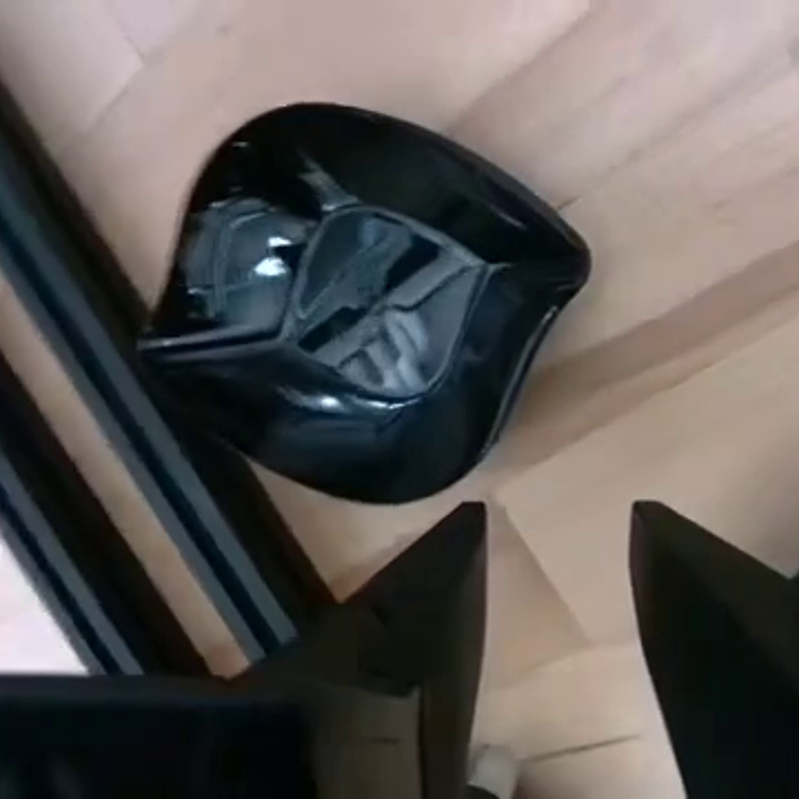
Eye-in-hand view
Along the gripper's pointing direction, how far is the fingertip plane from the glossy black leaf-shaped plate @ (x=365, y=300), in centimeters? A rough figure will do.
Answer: The approach-axis offset between the TCP and the glossy black leaf-shaped plate @ (x=365, y=300) is 5cm.
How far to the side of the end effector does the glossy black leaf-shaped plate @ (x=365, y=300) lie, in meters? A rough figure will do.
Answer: Relative to the jaws, the side-to-side position of the glossy black leaf-shaped plate @ (x=365, y=300) is 0.03m left.
